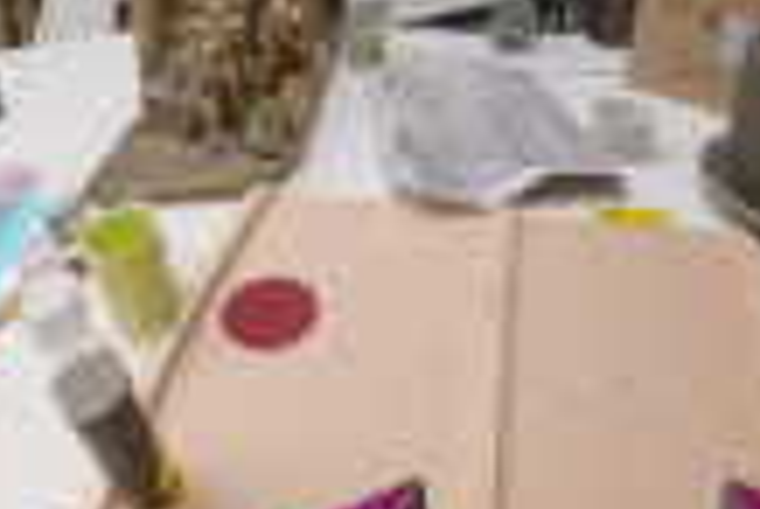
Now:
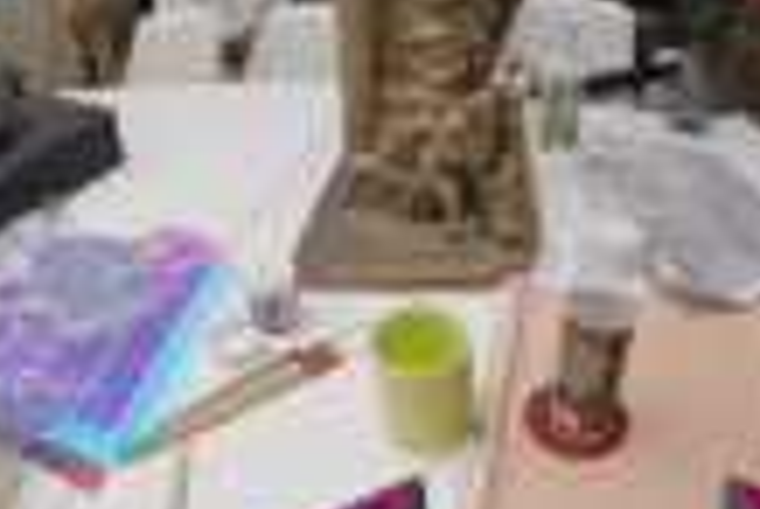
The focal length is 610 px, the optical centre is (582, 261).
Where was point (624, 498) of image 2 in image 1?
[284, 389]
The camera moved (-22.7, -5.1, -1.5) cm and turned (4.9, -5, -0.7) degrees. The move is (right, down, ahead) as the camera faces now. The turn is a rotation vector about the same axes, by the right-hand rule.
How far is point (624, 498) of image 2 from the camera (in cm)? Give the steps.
Same point in image 1: (284, 389)
Lens distortion: too large to triangulate
Depth by eye ≈ 45.0 cm
